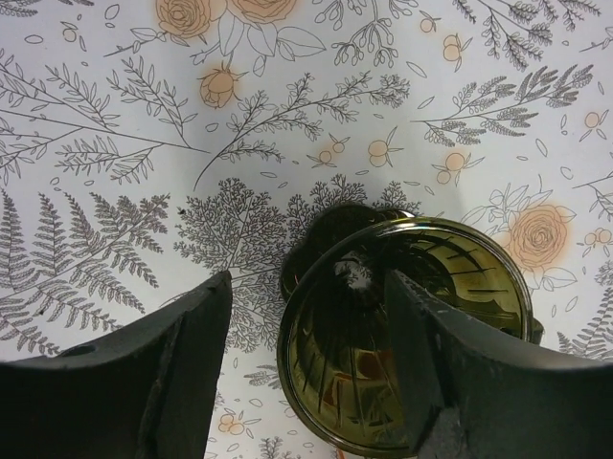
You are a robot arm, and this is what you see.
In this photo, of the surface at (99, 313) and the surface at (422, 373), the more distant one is the surface at (99, 313).
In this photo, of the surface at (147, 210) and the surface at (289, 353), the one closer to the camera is the surface at (289, 353).
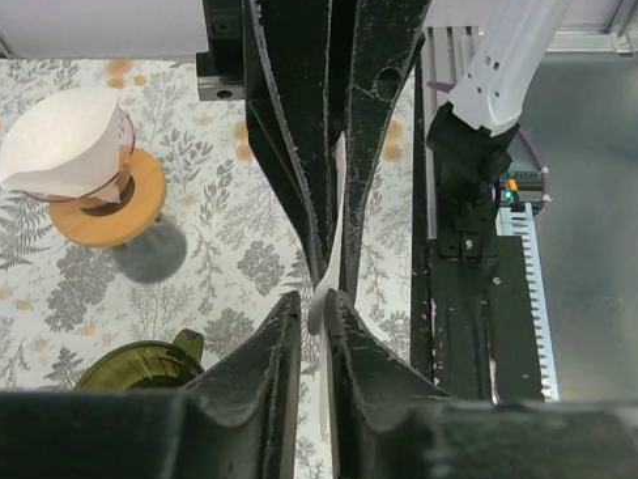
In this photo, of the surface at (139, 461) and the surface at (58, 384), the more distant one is the surface at (58, 384).
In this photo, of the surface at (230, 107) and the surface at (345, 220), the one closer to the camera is the surface at (345, 220).
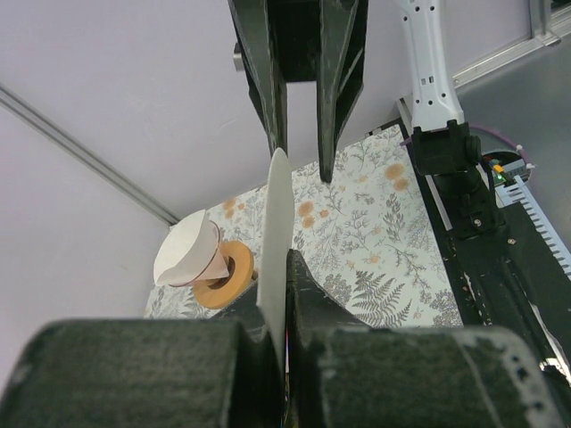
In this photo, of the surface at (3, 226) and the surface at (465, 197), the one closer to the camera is the surface at (465, 197).
